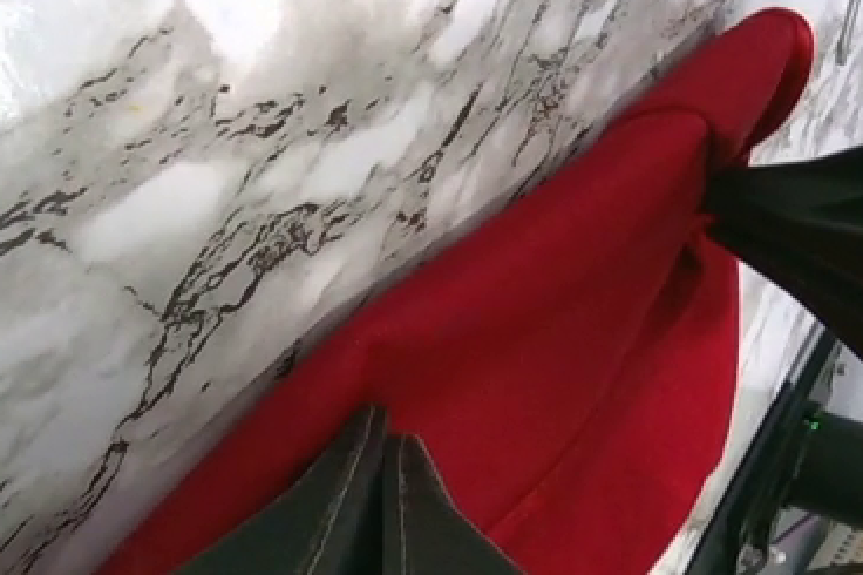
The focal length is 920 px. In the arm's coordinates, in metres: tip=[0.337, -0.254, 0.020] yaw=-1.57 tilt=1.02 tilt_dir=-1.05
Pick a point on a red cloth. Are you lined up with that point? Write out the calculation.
Red cloth: at (554, 355)
Where the gripper would land if it went straight down: (347, 443)
Error right in the picture ~ 0.066 m
Error up in the picture ~ -0.009 m, after correcting for the viewing angle (in raw pixels, the point is above the landing spot)
Picture right, in the arm's axes = (cos(yaw), sin(yaw)) = (cos(-1.57), sin(-1.57)) = (0.001, -1.000)
Picture up, in the arm's axes = (-sin(yaw), cos(yaw)) = (1.000, 0.001)
Move = error right * picture right + error up * picture up = 0.066 * (0.001, -1.000) + (-0.009) * (1.000, 0.001) = (-0.009, -0.066) m
Goal = tip + move = (0.337, -0.254) + (-0.009, -0.066) = (0.328, -0.320) m
Length of the move = sqrt((-0.009)**2 + (-0.066)**2) = 0.067 m
Lined up (within 0.02 m)? 0.067 >= 0.02, so no
